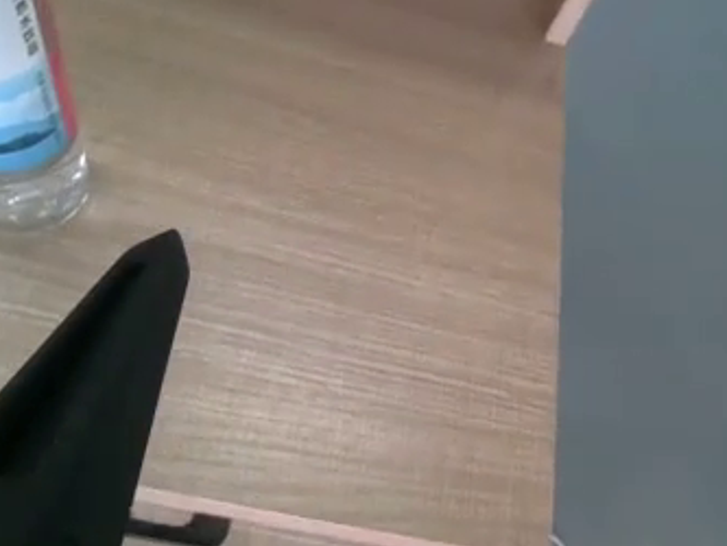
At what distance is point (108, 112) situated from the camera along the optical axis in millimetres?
362

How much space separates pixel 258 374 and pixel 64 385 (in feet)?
0.752

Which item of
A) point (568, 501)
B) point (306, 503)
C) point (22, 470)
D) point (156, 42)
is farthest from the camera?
point (568, 501)

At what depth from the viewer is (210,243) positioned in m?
0.339

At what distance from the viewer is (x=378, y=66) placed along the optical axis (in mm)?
410

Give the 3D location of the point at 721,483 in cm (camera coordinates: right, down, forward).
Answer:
(61.1, 36.0, 116.6)

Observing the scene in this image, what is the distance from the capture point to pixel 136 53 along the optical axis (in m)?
0.382

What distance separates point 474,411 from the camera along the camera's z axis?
32.2 cm

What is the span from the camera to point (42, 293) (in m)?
0.314

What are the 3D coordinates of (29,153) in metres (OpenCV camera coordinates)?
(-0.133, -0.047, 0.290)

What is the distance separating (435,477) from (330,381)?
62 millimetres

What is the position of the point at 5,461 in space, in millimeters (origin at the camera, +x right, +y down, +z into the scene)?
(-38, 20, 78)

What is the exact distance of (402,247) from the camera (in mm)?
357

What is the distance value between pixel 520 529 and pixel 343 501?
0.256 feet

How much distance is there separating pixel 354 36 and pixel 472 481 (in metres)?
0.261

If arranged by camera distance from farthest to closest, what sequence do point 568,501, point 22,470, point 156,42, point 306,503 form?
point 568,501
point 156,42
point 306,503
point 22,470

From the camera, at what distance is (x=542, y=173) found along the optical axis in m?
0.396

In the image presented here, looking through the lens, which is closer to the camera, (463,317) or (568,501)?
(463,317)

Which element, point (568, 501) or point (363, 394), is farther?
point (568, 501)

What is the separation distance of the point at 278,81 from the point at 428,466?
0.220 meters

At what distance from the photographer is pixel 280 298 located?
33.3cm

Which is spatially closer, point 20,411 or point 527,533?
point 20,411

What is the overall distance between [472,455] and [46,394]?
25.3 centimetres
